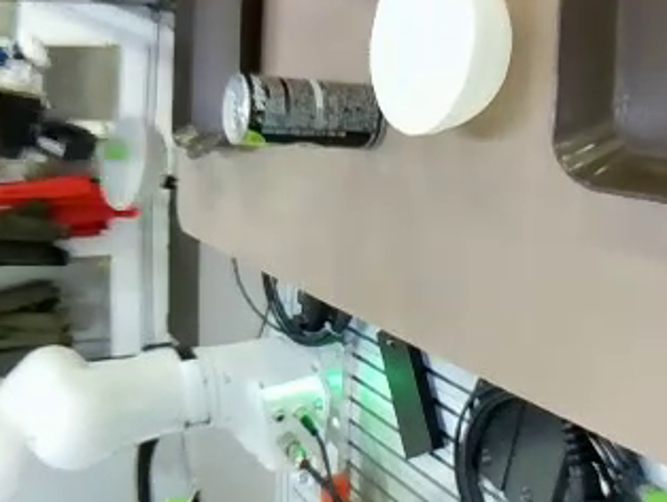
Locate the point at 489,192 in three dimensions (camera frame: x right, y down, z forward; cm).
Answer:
(9.6, -3.7, 47.2)

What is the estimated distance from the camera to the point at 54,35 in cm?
380.1

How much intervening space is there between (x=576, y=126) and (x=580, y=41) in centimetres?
4.4

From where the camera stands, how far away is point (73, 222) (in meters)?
3.935

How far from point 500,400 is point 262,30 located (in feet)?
1.488

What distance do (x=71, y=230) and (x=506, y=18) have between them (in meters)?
3.830

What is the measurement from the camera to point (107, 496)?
13.838 feet

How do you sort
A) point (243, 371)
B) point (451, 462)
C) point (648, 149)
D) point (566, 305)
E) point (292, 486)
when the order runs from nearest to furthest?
point (648, 149) → point (566, 305) → point (451, 462) → point (243, 371) → point (292, 486)

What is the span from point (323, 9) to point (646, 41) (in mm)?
379

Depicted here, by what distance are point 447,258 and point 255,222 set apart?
364mm

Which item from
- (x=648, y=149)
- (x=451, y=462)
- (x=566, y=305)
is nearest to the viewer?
(x=648, y=149)

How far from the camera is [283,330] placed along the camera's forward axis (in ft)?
3.351

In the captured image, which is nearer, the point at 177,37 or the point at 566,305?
the point at 566,305

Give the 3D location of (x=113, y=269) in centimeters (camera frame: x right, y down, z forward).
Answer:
(-122.1, 9.1, 416.8)

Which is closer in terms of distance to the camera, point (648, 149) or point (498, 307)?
point (648, 149)

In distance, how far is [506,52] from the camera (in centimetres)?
42.4

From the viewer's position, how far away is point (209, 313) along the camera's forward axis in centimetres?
393.9

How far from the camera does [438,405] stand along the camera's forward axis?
794 mm

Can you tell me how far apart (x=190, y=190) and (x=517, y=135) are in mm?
696

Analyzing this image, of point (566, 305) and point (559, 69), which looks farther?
point (566, 305)

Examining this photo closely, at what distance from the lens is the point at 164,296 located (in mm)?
4316

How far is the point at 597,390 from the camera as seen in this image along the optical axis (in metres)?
0.392

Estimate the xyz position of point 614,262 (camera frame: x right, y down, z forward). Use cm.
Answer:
(14.5, 0.5, 38.0)
